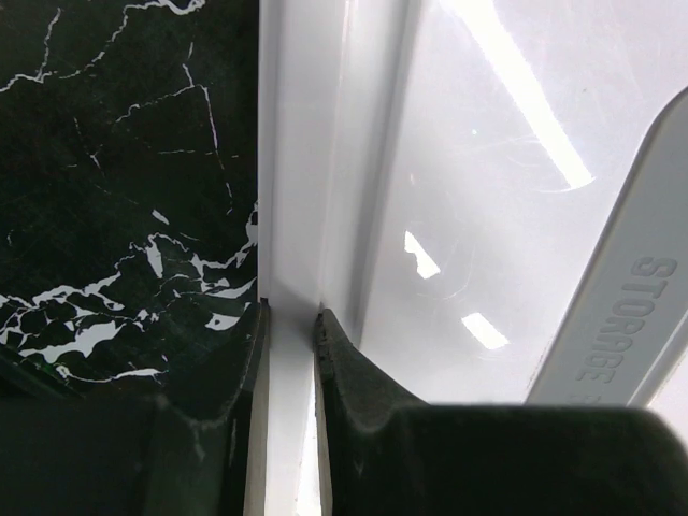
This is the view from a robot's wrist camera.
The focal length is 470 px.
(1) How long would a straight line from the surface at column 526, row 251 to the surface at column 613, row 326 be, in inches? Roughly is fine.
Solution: 2 in
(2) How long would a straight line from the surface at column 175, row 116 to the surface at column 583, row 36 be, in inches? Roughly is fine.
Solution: 4 in
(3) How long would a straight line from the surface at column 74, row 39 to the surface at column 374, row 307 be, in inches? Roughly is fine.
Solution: 5 in
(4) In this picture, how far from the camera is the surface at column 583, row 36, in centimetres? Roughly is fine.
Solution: 12 cm
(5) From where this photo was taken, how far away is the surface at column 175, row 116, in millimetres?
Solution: 127 mm
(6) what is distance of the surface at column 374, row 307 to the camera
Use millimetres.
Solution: 162 mm
